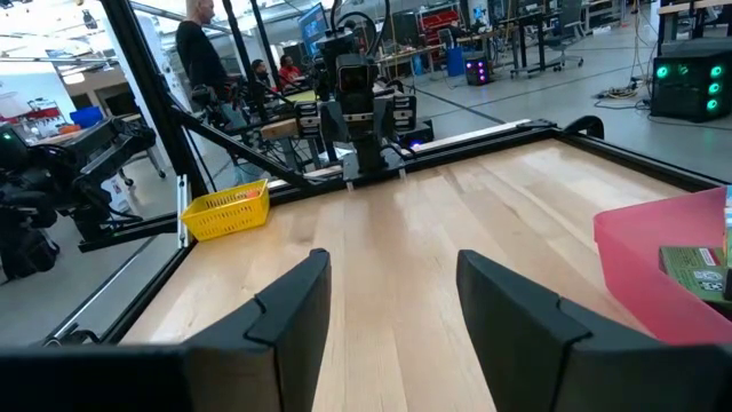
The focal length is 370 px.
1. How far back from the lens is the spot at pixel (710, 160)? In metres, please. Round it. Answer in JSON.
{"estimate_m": 2.2}
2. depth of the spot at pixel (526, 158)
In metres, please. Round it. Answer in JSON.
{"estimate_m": 0.7}
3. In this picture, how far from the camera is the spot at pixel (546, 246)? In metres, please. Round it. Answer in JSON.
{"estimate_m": 0.4}
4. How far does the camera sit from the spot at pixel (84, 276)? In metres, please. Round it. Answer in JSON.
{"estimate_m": 2.9}
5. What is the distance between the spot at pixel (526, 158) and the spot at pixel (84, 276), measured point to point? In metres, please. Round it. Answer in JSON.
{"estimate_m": 3.4}
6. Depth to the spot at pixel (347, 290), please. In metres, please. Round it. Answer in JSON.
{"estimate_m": 0.4}
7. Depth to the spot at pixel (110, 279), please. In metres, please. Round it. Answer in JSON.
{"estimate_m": 2.6}
